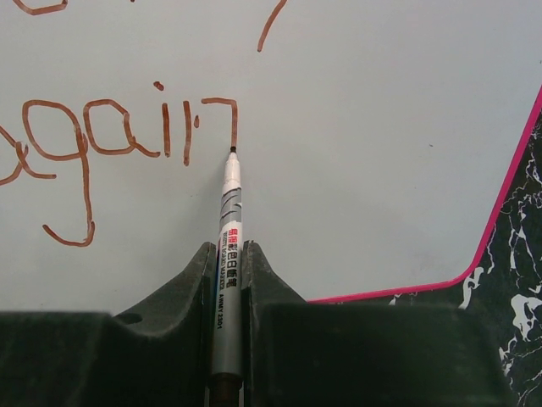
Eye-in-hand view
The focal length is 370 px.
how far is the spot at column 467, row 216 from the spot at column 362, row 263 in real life about 0.07 metres
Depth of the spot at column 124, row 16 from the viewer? about 0.17 metres
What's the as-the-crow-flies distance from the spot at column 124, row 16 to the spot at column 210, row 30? about 0.04 metres
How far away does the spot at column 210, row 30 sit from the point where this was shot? about 0.17 metres
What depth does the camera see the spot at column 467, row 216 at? about 0.24 metres
